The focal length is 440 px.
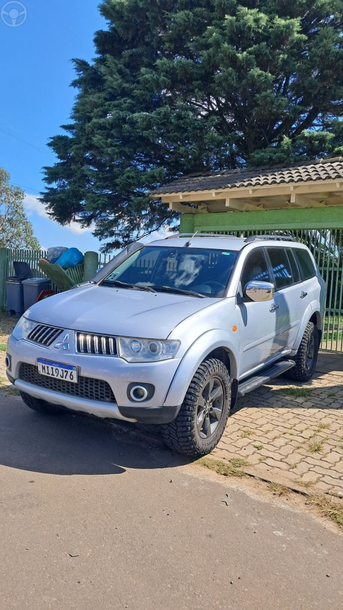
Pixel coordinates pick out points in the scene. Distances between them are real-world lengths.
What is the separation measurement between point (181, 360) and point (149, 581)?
1.47m

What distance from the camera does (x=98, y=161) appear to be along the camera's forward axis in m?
15.7

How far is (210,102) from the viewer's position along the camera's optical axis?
48.4 ft

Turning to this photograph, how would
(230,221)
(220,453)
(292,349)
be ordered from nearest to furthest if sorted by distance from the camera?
1. (220,453)
2. (292,349)
3. (230,221)

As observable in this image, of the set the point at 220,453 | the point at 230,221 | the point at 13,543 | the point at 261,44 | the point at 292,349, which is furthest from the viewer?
the point at 261,44

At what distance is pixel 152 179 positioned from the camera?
14.1 metres

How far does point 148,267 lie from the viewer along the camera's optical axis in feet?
15.6

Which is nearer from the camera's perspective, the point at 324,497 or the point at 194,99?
the point at 324,497

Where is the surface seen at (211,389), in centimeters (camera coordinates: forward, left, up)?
(372, -34, -72)

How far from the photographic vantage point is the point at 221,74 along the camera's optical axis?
1320cm

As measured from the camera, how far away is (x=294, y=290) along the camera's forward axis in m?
5.62

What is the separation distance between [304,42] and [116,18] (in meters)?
6.64

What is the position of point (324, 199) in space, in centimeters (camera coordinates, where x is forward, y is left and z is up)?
(857, -298, 207)

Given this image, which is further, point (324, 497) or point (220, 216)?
point (220, 216)

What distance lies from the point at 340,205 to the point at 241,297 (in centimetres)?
538

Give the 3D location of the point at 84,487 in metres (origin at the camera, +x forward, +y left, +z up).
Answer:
(3.14, 0.63, -1.30)

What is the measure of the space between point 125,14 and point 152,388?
1611 centimetres

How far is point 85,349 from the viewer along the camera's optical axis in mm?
3428

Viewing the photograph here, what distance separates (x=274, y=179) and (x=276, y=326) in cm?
443

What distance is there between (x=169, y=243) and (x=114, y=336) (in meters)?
2.02

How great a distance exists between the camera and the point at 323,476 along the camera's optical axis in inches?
138

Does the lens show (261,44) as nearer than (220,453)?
No

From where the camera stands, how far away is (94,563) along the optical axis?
7.79 ft
